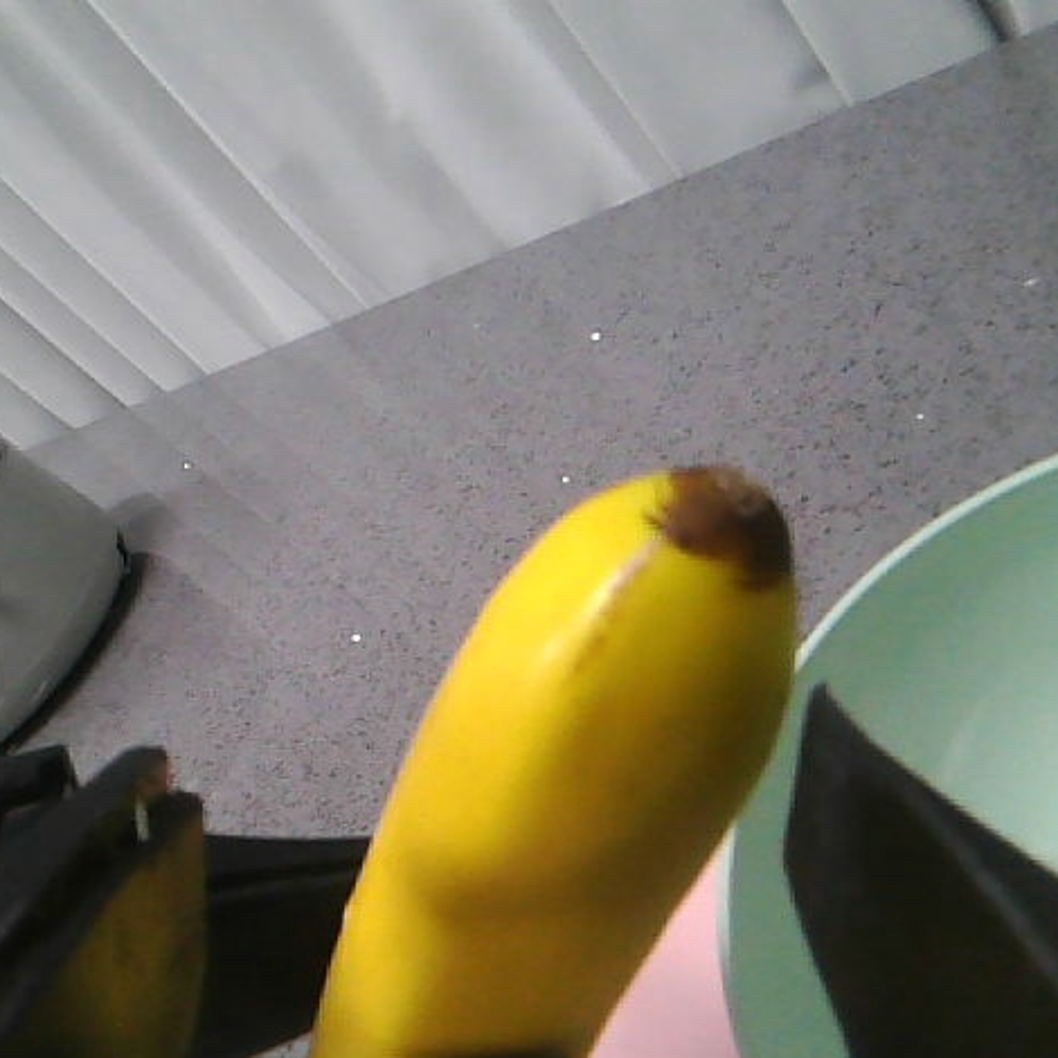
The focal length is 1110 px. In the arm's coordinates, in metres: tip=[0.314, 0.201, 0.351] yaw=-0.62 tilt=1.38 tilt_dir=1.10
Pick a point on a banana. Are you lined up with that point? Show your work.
Banana: at (586, 759)
Going straight down, the gripper lands at: (494, 818)
Error right in the picture ≈ 0.015 m
Error up in the picture ≈ -0.004 m
Picture right, in the arm's axes = (cos(yaw), sin(yaw)) = (cos(-0.62), sin(-0.62)) = (0.814, -0.581)
Picture up, in the arm's axes = (-sin(yaw), cos(yaw)) = (0.581, 0.814)
Move = error right × picture right + error up × picture up = 0.015 × (0.814, -0.581) + (-0.004) × (0.581, 0.814) = (0.010, -0.012) m
Target = tip + move = (0.314, 0.201) + (0.010, -0.012) = (0.324, 0.189) m
Distance to move = √(0.010² + (-0.012)²) = 0.016 m
Lined up (within 0.02 m)? 0.016 < 0.02, so yes
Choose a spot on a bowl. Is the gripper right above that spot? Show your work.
Bowl: at (1009, 653)
Going straight down, the gripper lands at: (494, 818)
Error right in the picture ≈ 0.042 m
Error up in the picture ≈ 0.138 m
Picture right, in the arm's axes = (cos(yaw), sin(yaw)) = (cos(-0.62), sin(-0.62)) = (0.814, -0.581)
Picture up, in the arm's axes = (-sin(yaw), cos(yaw)) = (0.581, 0.814)
Move = error right × picture right + error up × picture up = 0.042 × (0.814, -0.581) + 0.138 × (0.581, 0.814) = (0.114, 0.088) m
Target = tip + move = (0.314, 0.201) + (0.114, 0.088) = (0.428, 0.289) m
Distance to move = √(0.114² + 0.088²) = 0.144 m
Lined up (within 0.02 m)? 0.144 ≥ 0.02, so no
